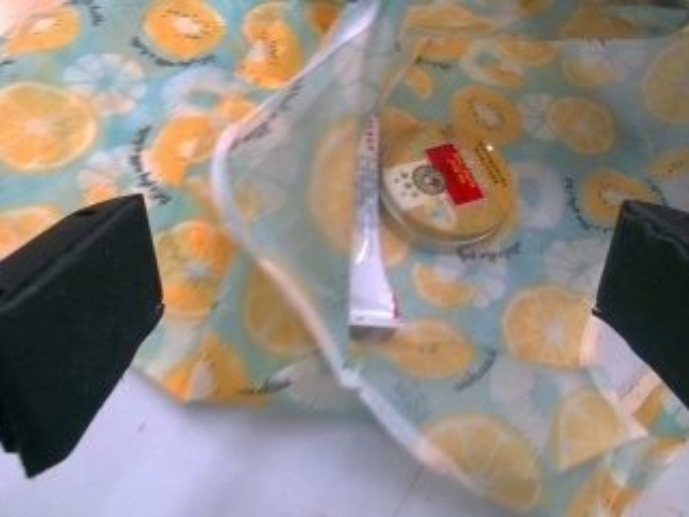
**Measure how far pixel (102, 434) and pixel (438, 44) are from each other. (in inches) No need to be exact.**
That's roughly 12 inches.

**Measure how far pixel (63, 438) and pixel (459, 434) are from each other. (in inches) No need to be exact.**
That's roughly 6 inches.

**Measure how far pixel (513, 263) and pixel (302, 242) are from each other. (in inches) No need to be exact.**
That's roughly 5 inches.

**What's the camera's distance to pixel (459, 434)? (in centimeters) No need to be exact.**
I'd estimate 17 centimeters.

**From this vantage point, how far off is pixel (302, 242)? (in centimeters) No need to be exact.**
I'd say 16 centimeters.

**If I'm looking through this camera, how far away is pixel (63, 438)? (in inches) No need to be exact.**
I'd estimate 3 inches.

